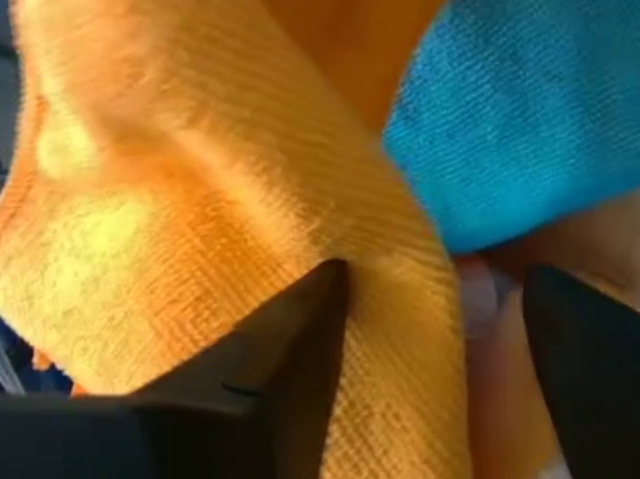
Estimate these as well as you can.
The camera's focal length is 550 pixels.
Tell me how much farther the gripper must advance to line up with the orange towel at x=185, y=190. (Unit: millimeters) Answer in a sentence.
The axial distance from the jaws to the orange towel at x=185, y=190 is 8 millimeters.

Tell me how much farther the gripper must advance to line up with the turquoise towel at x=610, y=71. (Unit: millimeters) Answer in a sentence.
The axial distance from the jaws to the turquoise towel at x=610, y=71 is 34 millimeters.

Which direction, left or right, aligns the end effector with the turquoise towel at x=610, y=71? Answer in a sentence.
Relative to the end effector, the turquoise towel at x=610, y=71 falls on the right.

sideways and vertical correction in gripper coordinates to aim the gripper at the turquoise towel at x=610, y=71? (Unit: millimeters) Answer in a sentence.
The sideways and vertical offset from the gripper's axis to the turquoise towel at x=610, y=71 is 41 millimeters to the right and 38 millimeters up.

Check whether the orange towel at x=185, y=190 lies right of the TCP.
no

